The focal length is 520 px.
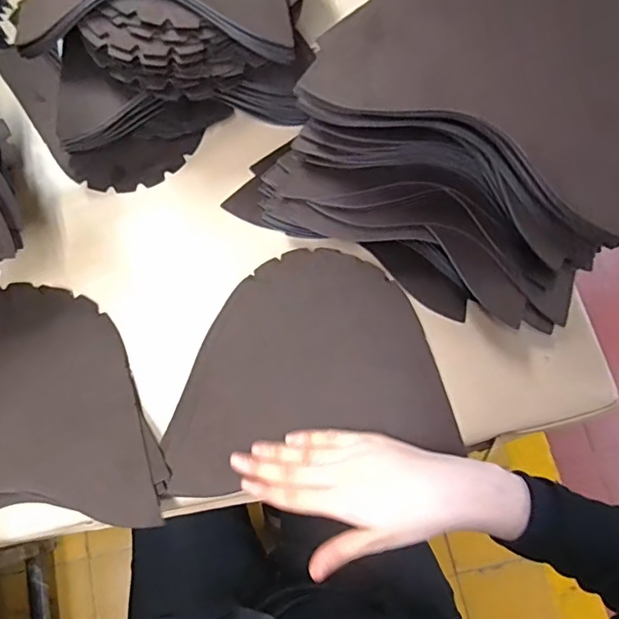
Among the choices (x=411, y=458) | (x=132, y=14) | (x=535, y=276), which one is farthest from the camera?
(x=535, y=276)

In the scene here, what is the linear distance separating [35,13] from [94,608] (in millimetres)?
1038

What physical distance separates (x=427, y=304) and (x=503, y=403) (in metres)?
0.11

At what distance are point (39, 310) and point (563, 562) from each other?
0.48 metres

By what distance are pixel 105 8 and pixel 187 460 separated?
37.3 cm

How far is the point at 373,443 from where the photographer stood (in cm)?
40.4

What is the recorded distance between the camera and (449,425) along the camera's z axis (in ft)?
1.43

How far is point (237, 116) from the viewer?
0.56 m

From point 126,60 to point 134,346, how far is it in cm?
23.9

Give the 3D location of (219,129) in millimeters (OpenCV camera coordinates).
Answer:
(-97, -184, 557)

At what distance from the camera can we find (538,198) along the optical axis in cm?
41.7

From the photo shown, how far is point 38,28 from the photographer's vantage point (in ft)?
1.45

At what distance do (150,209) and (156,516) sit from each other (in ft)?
0.98

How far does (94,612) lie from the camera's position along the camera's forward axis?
96.1 centimetres

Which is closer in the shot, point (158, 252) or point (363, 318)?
point (363, 318)

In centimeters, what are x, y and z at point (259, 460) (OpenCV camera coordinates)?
(-4.0, 12.2, 40.0)

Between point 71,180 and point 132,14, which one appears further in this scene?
point 71,180

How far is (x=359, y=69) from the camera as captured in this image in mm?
408

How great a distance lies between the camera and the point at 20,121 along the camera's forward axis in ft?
1.74

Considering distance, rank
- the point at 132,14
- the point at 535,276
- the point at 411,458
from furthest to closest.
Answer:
the point at 535,276, the point at 132,14, the point at 411,458

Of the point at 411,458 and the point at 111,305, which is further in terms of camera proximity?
the point at 111,305

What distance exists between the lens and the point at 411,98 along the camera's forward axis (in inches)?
16.37

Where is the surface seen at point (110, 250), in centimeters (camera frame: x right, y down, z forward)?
(-19.6, -5.6, 49.6)
